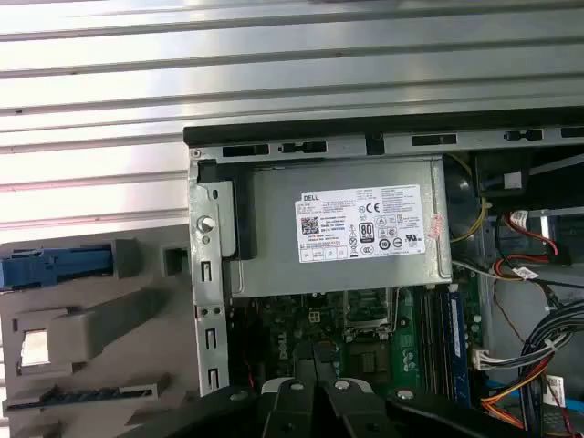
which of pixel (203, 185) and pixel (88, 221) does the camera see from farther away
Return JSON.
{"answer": "pixel (88, 221)"}
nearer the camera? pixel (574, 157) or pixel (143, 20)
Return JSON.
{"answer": "pixel (574, 157)"}
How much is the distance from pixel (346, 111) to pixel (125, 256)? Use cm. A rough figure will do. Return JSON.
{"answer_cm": 27}
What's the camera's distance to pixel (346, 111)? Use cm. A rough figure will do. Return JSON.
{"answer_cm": 39}
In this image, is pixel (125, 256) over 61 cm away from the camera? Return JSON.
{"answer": false}
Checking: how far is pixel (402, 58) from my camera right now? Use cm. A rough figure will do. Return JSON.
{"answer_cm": 39}
